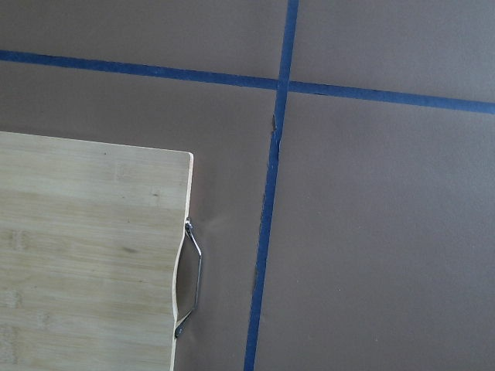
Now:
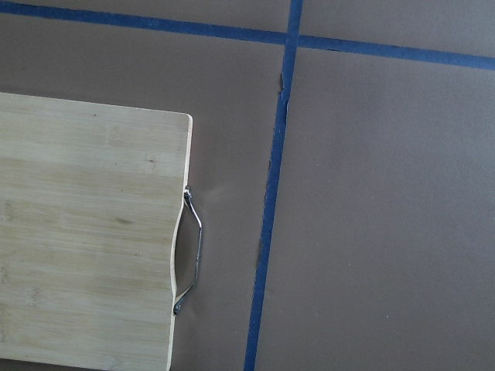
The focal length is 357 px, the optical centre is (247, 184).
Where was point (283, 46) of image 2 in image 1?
[275, 91]
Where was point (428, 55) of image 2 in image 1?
[407, 98]
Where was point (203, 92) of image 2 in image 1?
[203, 132]
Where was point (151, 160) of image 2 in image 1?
[156, 194]
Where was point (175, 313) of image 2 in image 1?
[176, 336]
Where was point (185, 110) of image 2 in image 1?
[186, 149]
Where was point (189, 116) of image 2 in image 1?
[191, 154]
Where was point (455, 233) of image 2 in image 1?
[438, 261]
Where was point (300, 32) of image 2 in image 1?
[290, 79]
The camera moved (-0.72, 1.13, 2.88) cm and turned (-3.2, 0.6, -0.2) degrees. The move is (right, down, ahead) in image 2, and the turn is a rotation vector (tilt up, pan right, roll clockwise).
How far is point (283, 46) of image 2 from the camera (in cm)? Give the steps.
Same point in image 1: (275, 91)
Lens distortion: small
With the camera's turn undone = (275, 91) rotated by (3.2, -0.6, 0.2) degrees = (272, 70)
Disparity in y = 70 - 46 = 24 px
Pixels from centre = 70 - 184 = -114 px
Depth = (focal length * move down - pixels from centre * move ahead) / disparity = (357 * 1.13 - (-114) * 2.88) / 24 = (403.41 - (-328.32)) / 24 = 731.73 / 24 = 30.5 cm
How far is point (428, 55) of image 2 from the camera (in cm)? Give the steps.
Same point in image 1: (407, 98)
Lens distortion: small
With the camera's turn undone = (407, 98) rotated by (3.2, -0.6, 0.2) degrees = (405, 78)
Disparity in x = 405 - 428 = -23 px
Pixels from centre = 405 - 247 = 158 px
Depth = (focal length * move right - pixels from centre * move ahead) / disparity = (357 * (-0.72) - 158 * 2.88) / (-23) = (-257.04 - 455.04) / (-23) = -712.08 / (-23) = 31.0 cm
